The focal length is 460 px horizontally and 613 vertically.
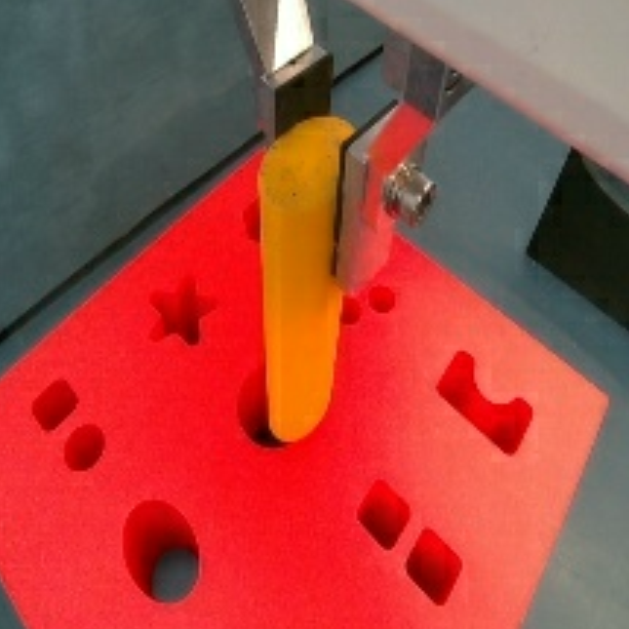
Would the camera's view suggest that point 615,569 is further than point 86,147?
No

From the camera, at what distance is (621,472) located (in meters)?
0.265

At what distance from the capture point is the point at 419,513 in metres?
0.196

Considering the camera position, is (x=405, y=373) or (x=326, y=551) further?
(x=405, y=373)

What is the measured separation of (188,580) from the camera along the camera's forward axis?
0.222 meters

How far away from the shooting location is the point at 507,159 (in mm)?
395

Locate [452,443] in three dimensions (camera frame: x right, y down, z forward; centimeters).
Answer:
(6.3, 4.5, 21.3)

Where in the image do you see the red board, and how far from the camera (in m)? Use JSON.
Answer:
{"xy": [103, 431], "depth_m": 0.206}

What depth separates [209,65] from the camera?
35.8 centimetres

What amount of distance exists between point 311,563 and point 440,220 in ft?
0.773

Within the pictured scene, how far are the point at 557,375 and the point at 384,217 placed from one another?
16.3 cm

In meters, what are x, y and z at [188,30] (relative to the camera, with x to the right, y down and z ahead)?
(-0.096, -0.163, 0.347)

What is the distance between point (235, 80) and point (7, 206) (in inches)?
7.20

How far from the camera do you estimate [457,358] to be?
0.785 feet

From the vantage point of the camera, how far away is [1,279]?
0.925ft

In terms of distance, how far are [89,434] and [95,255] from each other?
13.6cm

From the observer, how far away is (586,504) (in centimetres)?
25.5
